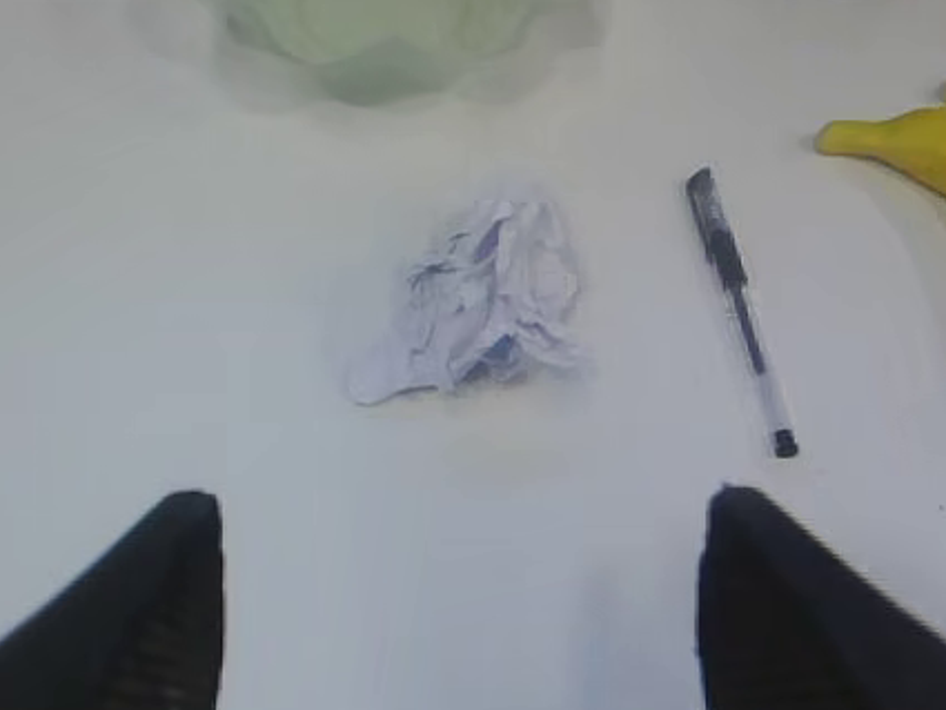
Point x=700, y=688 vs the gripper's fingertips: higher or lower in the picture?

Lower.

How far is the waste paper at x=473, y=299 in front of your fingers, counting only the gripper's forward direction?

29.9 centimetres.

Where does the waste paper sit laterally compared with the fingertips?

Right 0.8 centimetres.

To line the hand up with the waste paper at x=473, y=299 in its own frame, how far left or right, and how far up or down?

Right 0.8 centimetres; down 8.9 centimetres.

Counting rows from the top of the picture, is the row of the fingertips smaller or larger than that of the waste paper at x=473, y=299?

Larger.

